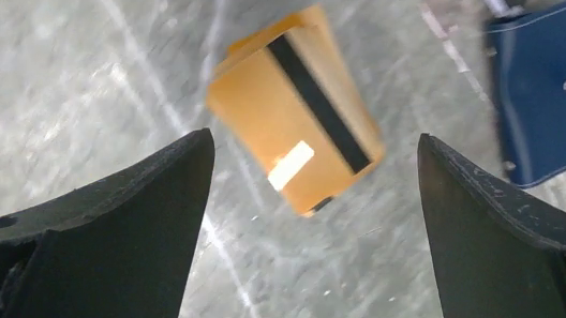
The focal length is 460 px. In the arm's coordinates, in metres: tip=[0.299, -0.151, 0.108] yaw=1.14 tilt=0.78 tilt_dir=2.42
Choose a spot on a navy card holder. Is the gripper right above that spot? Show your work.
Navy card holder: pixel (556, 82)
Going straight down, the gripper lands at: (274, 100)
Gap right in the picture ≈ 0.170 m
Gap up in the picture ≈ 0.004 m
Picture right, in the arm's axes = (cos(yaw), sin(yaw)) = (cos(1.14), sin(1.14)) = (0.418, 0.909)
Picture up, in the arm's axes = (-sin(yaw), cos(yaw)) = (-0.909, 0.418)
Move = gap right × picture right + gap up × picture up = 0.170 × (0.418, 0.909) + 0.004 × (-0.909, 0.418) = (0.067, 0.156) m
Target = tip + move = (0.299, -0.151) + (0.067, 0.156) = (0.366, 0.005) m
Distance to move = √(0.067² + 0.156²) = 0.170 m
Lined up (within 0.02 m)? 0.170 ≥ 0.02, so no
